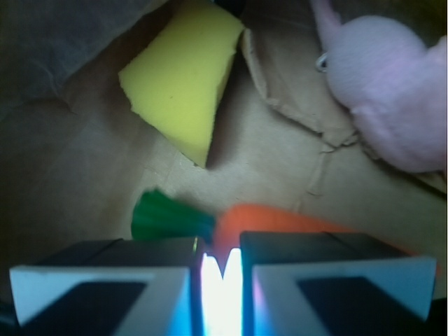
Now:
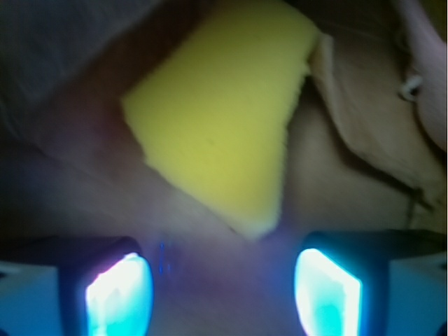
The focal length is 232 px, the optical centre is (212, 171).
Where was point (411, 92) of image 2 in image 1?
[322, 65]
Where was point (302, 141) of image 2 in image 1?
[246, 103]
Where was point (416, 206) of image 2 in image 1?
[324, 146]
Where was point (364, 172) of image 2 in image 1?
[288, 124]
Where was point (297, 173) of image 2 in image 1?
[241, 125]
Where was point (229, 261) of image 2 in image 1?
[193, 184]
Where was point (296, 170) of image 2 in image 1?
[241, 123]
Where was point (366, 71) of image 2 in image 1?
[294, 51]
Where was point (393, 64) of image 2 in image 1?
[315, 45]
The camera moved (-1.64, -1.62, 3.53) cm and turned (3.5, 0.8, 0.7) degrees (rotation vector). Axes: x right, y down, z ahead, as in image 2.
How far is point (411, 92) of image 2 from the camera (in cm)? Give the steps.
In image 1: (322, 65)
Lens distortion: too large to triangulate
Depth: about 6.8 cm
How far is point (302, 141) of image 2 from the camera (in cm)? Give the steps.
In image 1: (246, 103)
Lens distortion: small
Corrected for the turn = (246, 103) rotated by (-3.5, -0.8, -0.7) degrees = (241, 118)
Shift in x = 241 - 302 = -61 px
Pixels from centre = 241 - 212 = 29 px
Depth = (focal length * move right - pixels from centre * move ahead) / shift = (232 * (-1.64) - 29 * 3.53) / (-61) = (-380.48 - 102.37) / (-61) = -482.85 / (-61) = 7.9 cm
